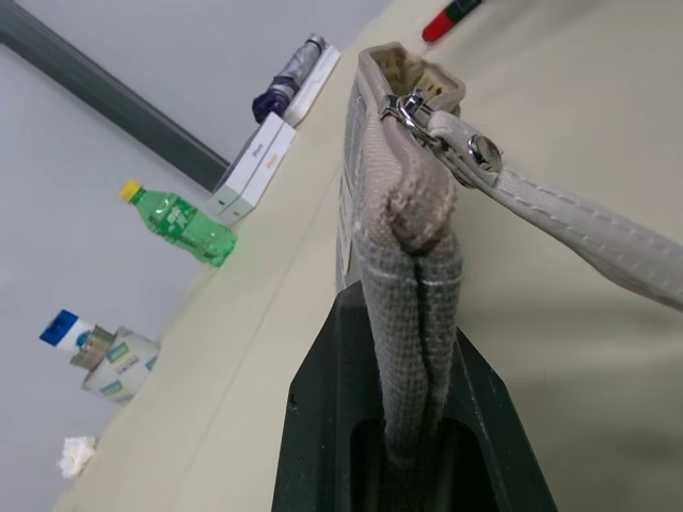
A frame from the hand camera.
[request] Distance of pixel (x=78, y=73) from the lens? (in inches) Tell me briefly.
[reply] Pixel (x=78, y=73) has a depth from the camera of 33.6 inches.
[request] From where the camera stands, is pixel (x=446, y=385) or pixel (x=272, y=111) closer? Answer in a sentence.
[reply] Comparing pixel (x=446, y=385) and pixel (x=272, y=111), the smaller distance from the camera belongs to pixel (x=446, y=385).
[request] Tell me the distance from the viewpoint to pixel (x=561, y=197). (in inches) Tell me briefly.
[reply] Pixel (x=561, y=197) lies at roughly 2.8 inches from the camera.
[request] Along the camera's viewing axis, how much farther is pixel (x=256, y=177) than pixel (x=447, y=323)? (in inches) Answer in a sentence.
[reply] From the camera, pixel (x=256, y=177) is more distant than pixel (x=447, y=323) by 21.8 inches.
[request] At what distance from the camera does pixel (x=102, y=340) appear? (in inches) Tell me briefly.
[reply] The camera sees pixel (x=102, y=340) at a depth of 20.9 inches.
